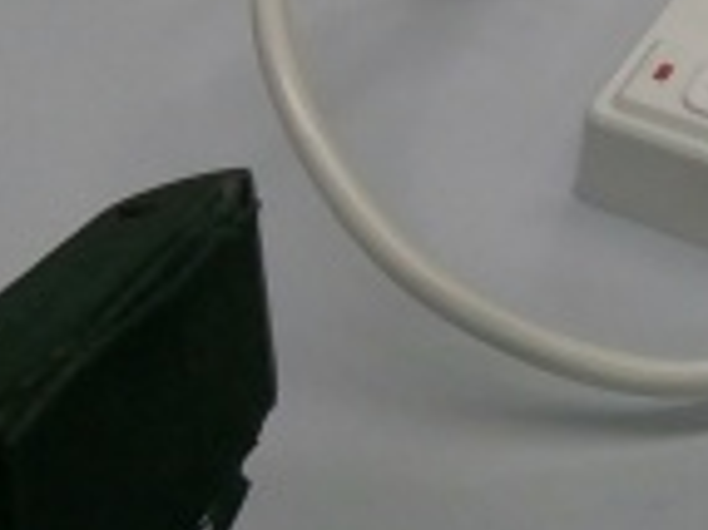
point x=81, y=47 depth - 30 centimeters
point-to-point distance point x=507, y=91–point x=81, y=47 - 11 centimeters
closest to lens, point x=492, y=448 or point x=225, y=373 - Point x=225, y=373
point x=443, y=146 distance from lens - 26 centimeters
